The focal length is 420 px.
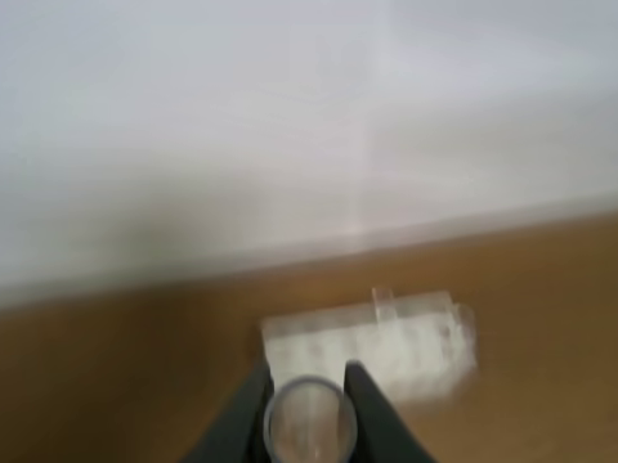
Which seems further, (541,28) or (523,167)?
(523,167)

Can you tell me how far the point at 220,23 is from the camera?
0.970 ft

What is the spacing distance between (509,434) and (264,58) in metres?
0.414

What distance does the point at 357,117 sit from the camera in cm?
38.0

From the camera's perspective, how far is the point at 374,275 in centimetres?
52.3

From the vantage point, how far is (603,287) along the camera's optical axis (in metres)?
0.517

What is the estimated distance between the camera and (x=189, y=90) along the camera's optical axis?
0.330 meters

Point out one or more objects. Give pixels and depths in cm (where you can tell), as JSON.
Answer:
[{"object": "clear test tube", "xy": [309, 422]}, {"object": "rack", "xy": [374, 341], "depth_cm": 37.0}]

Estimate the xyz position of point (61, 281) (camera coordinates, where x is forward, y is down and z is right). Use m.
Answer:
(0.480, 0.057, -0.287)

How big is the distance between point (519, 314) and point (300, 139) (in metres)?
0.333

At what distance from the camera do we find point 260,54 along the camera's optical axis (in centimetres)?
31.9

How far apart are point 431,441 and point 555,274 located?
277 mm

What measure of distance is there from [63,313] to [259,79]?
363 millimetres

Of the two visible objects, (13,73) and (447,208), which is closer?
(13,73)

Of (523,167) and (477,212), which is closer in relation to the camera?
(523,167)

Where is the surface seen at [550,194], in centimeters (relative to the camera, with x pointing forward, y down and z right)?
(53.1, -4.7, 30.9)

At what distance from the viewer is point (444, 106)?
38.9 cm

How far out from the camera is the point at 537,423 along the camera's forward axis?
1.355 feet
